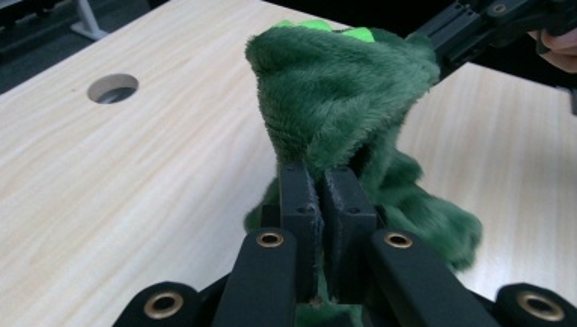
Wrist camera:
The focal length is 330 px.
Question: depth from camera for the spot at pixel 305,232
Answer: 7.9 cm

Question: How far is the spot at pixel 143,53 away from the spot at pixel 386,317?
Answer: 39.1 cm

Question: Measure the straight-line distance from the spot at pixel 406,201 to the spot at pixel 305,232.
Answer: 6.9 cm

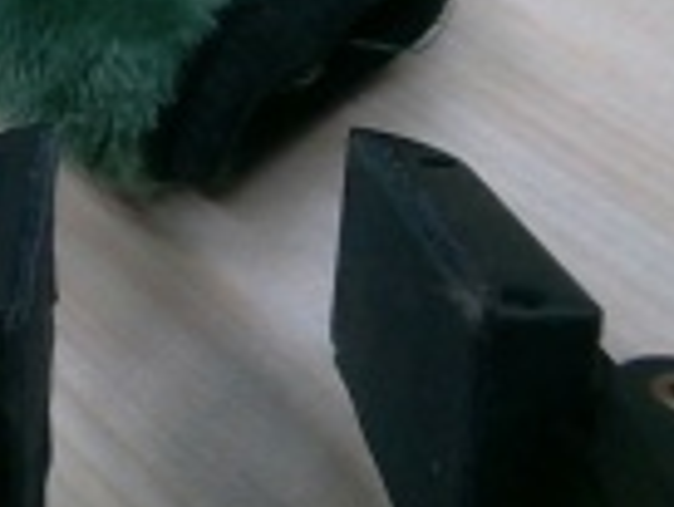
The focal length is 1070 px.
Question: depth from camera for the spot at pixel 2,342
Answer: 6.7 cm

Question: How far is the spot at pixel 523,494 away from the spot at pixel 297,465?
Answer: 5.1 cm

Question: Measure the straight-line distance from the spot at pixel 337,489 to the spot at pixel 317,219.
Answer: 3.3 cm

